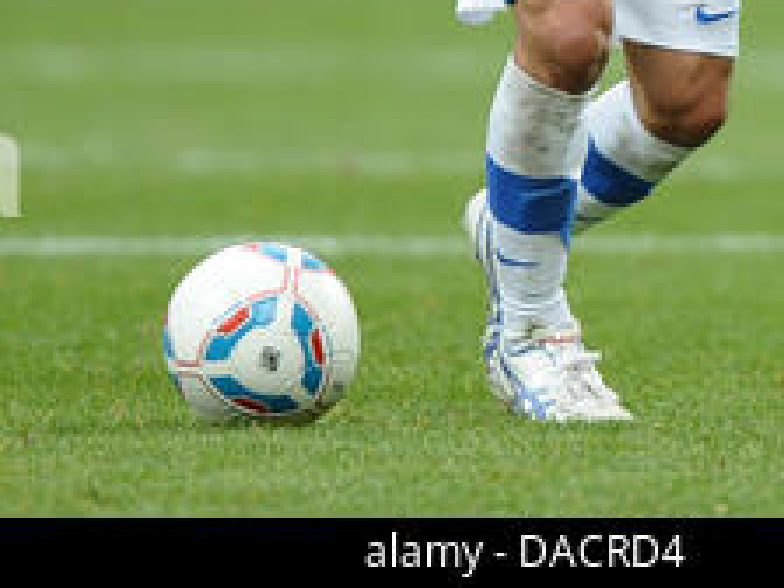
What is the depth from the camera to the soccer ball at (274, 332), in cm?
1075.0
